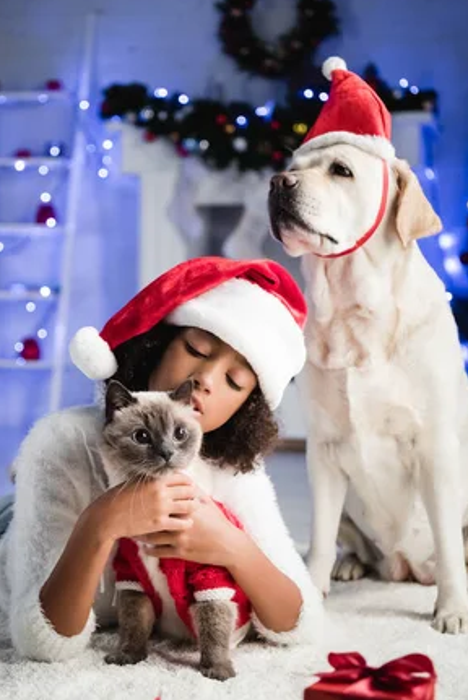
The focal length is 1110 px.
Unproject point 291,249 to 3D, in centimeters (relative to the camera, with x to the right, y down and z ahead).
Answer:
(11, -20, 220)

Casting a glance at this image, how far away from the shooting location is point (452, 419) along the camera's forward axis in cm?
223

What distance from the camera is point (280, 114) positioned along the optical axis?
562 cm

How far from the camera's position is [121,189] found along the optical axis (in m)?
6.37

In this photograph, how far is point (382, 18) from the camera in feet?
20.2

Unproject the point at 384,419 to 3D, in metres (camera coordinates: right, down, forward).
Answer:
(0.30, 0.14, 2.24)

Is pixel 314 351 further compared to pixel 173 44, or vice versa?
pixel 173 44

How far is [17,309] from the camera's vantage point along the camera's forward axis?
637cm

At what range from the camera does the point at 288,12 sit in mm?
6195

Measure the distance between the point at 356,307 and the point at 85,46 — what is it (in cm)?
455

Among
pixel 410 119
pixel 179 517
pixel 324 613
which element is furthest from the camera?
pixel 410 119

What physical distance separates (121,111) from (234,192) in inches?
28.8

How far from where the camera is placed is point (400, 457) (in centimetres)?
226

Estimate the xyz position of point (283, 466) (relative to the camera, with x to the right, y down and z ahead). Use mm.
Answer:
(217, 514, 4883)

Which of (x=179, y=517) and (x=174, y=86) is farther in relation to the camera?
(x=174, y=86)

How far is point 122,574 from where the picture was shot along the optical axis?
1.76 meters

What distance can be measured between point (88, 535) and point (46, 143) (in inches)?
199

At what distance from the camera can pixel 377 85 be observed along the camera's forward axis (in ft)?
18.2

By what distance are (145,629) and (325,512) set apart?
0.68 m

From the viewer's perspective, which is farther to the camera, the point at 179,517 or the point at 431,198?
the point at 431,198

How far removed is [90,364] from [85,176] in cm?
478

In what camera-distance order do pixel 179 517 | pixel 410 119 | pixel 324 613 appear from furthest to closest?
pixel 410 119, pixel 324 613, pixel 179 517

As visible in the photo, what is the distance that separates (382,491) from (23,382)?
4376 mm
